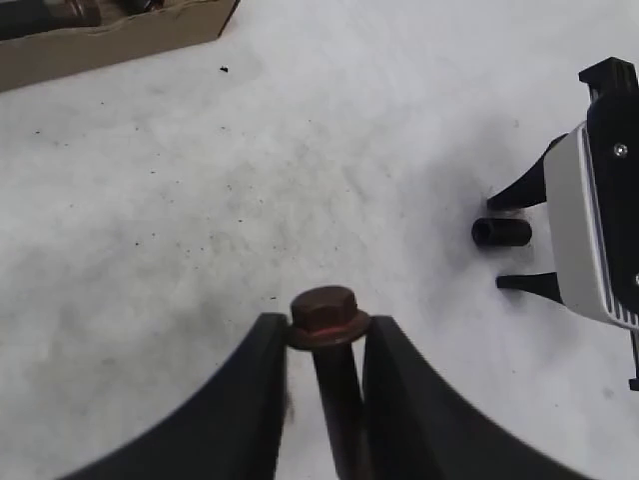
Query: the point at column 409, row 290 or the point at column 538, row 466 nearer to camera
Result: the point at column 538, row 466
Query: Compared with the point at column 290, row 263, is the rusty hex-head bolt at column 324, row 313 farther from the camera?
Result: no
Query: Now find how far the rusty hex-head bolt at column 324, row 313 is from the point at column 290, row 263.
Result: ~13.5 cm
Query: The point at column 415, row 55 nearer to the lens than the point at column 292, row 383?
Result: no
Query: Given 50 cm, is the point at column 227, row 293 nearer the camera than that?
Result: yes
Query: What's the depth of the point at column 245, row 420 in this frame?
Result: ~7.2 cm
